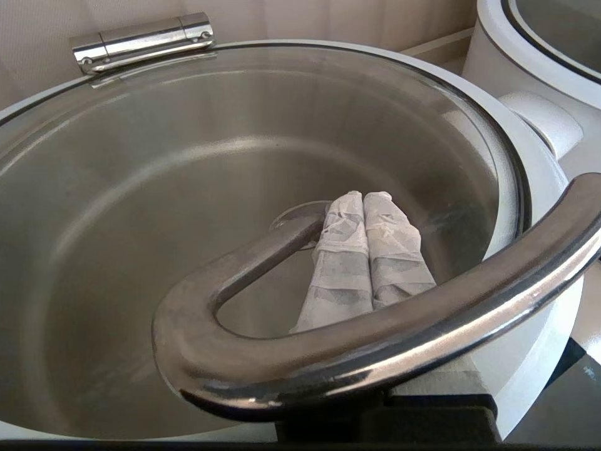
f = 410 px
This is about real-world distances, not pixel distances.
the spot at [273, 118] → the spot at [218, 103] length: 5cm.
Euclidean distance the spot at [211, 198] to the spot at [123, 147]: 8cm.
Euclidean distance the spot at [52, 82] to the spot at [235, 110]: 16cm.
